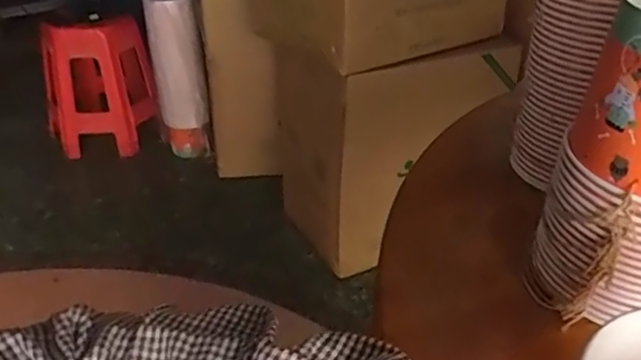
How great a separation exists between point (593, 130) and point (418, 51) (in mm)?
1021

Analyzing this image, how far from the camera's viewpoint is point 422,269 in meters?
0.61

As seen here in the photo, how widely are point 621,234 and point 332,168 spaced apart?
4.595ft

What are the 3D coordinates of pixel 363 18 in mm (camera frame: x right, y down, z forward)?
(99, -364, 1314)

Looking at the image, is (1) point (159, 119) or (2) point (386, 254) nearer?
(2) point (386, 254)

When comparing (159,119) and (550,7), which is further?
(159,119)

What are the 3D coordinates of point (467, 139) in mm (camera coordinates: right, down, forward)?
(202, -56, 796)

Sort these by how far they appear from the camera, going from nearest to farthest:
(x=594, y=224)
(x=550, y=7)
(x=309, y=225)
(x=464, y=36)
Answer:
(x=594, y=224)
(x=550, y=7)
(x=464, y=36)
(x=309, y=225)

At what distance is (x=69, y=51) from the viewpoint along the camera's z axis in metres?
2.08

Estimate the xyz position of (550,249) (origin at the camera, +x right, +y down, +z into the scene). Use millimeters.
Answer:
(214, 65, 534)

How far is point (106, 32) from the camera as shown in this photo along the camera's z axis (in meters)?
2.08

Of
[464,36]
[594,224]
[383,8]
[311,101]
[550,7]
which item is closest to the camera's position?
[594,224]

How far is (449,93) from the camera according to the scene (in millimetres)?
1575

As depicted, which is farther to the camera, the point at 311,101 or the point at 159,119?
the point at 159,119

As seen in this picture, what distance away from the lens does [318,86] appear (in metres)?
1.77

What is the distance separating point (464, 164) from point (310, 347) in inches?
20.84

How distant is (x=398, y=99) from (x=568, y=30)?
0.94 metres

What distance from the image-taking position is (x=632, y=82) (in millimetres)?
421

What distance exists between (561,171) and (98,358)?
1.299ft

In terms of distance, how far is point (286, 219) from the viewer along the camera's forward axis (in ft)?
6.81

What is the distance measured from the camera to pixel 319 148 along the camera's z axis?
1.84m

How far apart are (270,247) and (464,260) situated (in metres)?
1.52

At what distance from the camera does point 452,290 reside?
1.995 ft
